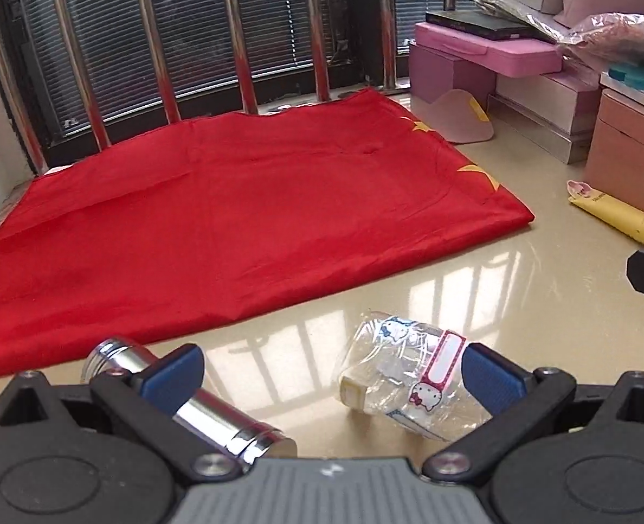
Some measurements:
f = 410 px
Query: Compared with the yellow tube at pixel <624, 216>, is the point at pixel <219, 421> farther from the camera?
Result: Nope
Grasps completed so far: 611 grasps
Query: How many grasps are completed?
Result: 611 grasps
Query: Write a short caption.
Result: A gripper faces a shiny cylinder and a clear item on a glossy surface beside a spread-out cloth.
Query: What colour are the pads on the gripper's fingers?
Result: The pads are dark blue.
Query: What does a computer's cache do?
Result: It keeps often-used data close at hand so it can be reached faster.
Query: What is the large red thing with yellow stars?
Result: A cloth flag
